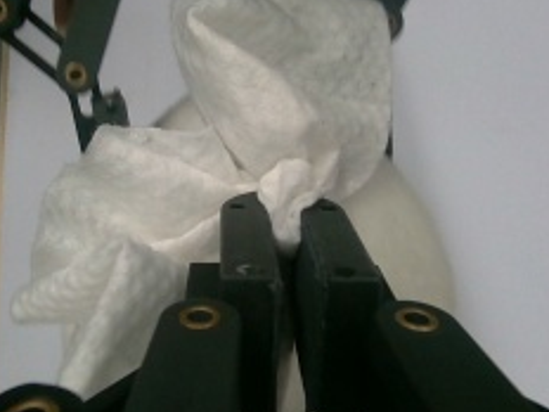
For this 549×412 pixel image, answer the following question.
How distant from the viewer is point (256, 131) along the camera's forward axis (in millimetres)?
112

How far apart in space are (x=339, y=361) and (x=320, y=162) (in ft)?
0.169

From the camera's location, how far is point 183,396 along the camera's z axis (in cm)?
5.6

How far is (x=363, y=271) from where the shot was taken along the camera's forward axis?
3.11 inches

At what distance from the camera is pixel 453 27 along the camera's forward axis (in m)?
0.332

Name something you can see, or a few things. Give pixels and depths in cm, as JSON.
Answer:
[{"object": "plush", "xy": [422, 242], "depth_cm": 12.8}, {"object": "crumpled white wipe", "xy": [282, 79], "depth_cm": 10.9}]

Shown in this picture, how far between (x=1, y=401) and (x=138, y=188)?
2.51 inches

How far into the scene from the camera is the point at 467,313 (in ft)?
0.876

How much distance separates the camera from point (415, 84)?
0.315 meters

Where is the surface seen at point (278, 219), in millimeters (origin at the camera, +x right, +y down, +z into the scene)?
(1, 3, 108)

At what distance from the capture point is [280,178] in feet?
0.369

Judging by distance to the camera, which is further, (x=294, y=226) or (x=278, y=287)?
(x=294, y=226)

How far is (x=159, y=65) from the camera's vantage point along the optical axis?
0.305 m

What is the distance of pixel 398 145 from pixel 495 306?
9.8cm

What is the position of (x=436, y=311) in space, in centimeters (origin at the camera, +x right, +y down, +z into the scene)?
(2.2, 1.5, 7.4)

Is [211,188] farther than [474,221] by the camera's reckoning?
No

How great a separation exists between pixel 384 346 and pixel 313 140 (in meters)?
0.056

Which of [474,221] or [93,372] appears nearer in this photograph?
[93,372]
